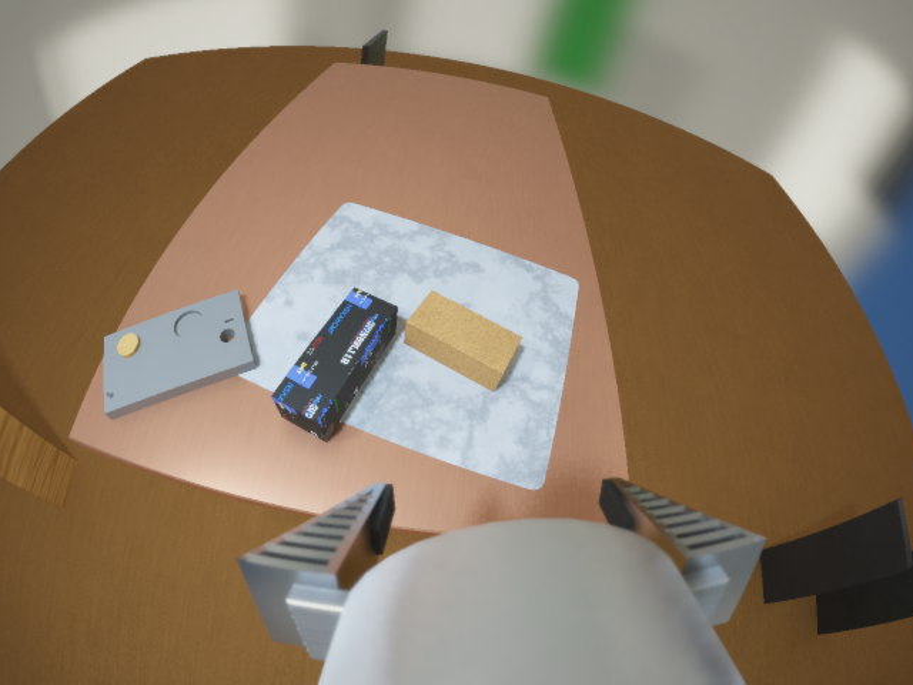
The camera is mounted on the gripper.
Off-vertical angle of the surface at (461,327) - 90 degrees
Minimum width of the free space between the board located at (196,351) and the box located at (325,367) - 5.9 cm
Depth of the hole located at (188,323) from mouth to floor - 0.6 cm
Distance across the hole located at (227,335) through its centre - 1.9 cm
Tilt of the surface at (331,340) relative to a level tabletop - 0 degrees
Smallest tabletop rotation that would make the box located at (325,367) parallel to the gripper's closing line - 68 degrees
